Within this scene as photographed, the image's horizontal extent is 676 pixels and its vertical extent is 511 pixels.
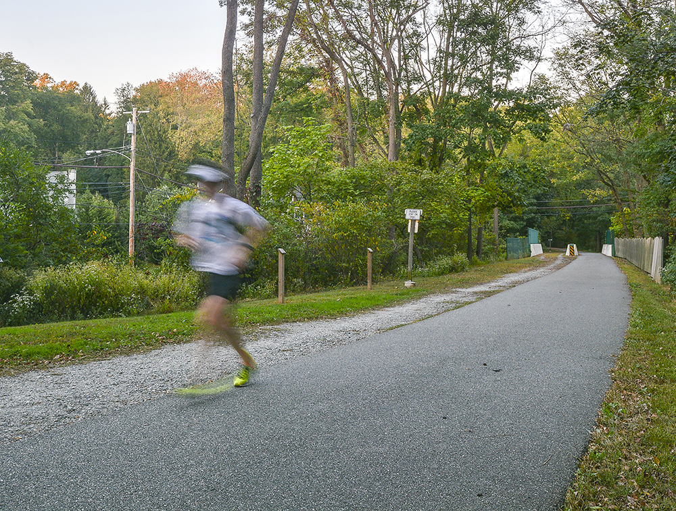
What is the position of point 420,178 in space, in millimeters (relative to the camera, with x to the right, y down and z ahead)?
(3259, -3019, 20734)

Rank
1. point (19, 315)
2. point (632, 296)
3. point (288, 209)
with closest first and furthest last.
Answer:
point (19, 315) < point (632, 296) < point (288, 209)

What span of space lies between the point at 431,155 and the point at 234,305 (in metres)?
22.1

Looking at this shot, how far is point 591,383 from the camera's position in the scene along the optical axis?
524 cm

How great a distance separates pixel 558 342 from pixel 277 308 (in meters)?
5.22

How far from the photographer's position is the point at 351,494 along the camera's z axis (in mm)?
2932

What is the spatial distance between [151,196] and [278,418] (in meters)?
35.9

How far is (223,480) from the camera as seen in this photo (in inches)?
120

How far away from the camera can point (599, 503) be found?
287 cm

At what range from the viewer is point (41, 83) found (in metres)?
54.2

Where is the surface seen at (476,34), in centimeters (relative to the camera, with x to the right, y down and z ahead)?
(630, -1004, 2389)

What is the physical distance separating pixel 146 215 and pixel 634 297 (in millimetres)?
28793

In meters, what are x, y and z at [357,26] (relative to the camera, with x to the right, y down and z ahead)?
(0.88, -10.45, 24.06)

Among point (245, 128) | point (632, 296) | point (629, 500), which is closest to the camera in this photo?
point (629, 500)

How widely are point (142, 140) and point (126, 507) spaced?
133ft

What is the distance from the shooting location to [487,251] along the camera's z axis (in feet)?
123

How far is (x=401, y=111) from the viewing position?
25656 mm

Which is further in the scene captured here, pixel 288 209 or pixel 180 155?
pixel 180 155

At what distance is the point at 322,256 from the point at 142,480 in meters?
13.1

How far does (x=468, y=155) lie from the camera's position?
25281mm

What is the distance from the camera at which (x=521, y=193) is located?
25.5 m

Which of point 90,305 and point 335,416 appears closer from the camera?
point 335,416
